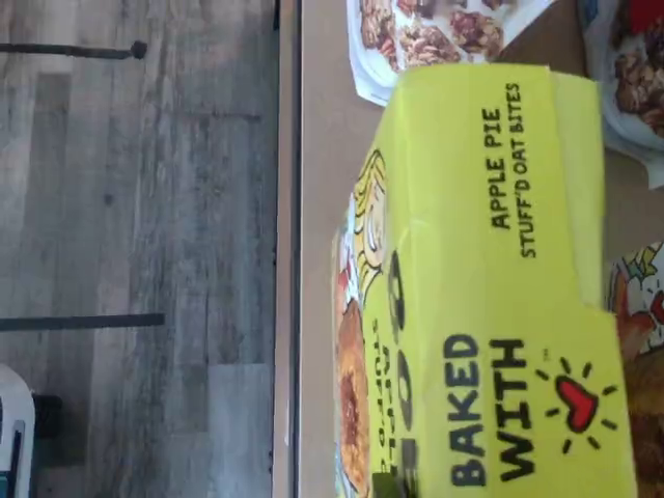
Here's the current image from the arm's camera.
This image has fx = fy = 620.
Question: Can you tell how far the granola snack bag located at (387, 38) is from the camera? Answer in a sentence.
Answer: In this image, the depth of the granola snack bag located at (387, 38) is roughly 269 millimetres.

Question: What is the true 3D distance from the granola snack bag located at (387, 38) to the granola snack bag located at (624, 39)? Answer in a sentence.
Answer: A straight line from the granola snack bag located at (387, 38) to the granola snack bag located at (624, 39) would be 114 millimetres long.

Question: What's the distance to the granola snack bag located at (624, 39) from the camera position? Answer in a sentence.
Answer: Seen from the camera, the granola snack bag located at (624, 39) lies at a depth of 293 millimetres.

